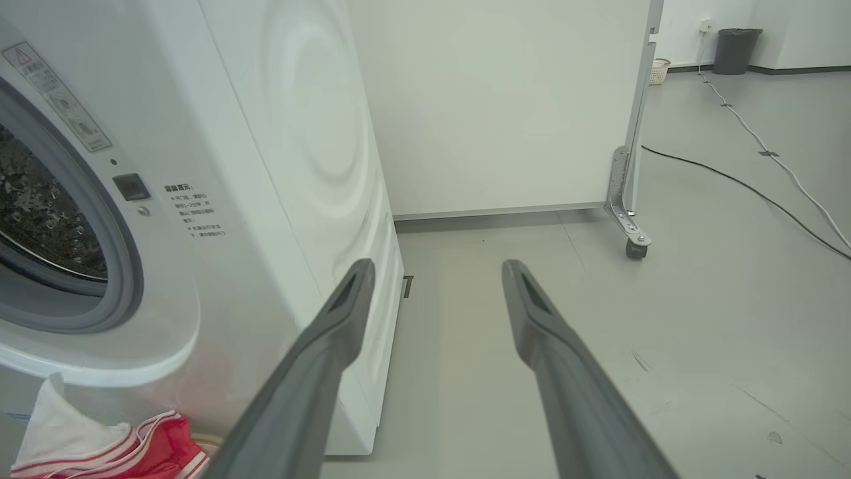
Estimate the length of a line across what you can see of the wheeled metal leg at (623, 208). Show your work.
Physical size ≈ 26.1 cm
Opposite edges: (612, 161), (635, 258)
Size in pixels = sqrt((635 - 612)^2 + (258 - 161)^2) = 100 px
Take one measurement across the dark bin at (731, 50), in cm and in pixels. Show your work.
Physical size ≈ 26.0 cm
Opposite edges: (717, 48), (752, 53)
Size in pixels = sqrt((752 - 717)^2 + (53 - 48)^2) = 35 px
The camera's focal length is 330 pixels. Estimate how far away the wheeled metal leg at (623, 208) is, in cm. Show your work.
Distance = focal length * physical size / size in pixels = 330 * 26.1 / 100 = 86.1 cm
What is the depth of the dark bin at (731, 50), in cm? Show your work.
Distance = focal length * physical size / size in pixels = 330 * 26.0 / 35 = 245.1 cm
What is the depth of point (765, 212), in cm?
91.2
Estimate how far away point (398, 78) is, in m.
0.758
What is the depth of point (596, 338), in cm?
65.1
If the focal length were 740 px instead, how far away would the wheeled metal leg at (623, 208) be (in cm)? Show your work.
Distance = focal length * physical size / size in pixels = 740 * 26.1 / 100 = 193.1 cm
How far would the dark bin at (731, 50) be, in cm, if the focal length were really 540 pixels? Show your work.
Distance = focal length * physical size / size in pixels = 540 * 26.0 / 35 = 401.1 cm
